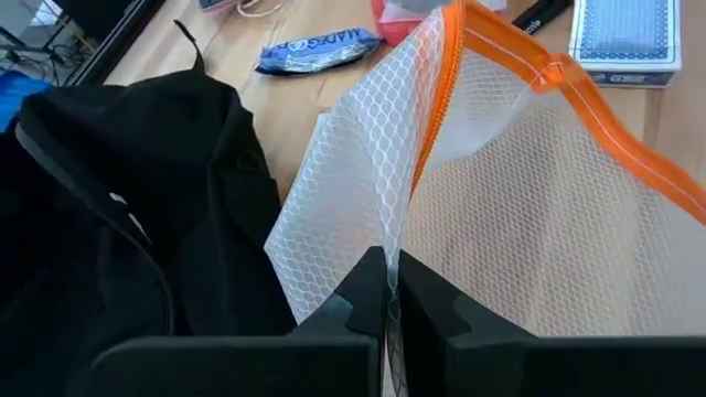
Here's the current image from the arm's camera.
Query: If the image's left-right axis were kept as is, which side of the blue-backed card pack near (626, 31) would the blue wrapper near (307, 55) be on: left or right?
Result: Left.
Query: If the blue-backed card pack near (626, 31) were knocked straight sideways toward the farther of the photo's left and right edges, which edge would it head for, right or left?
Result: Left.
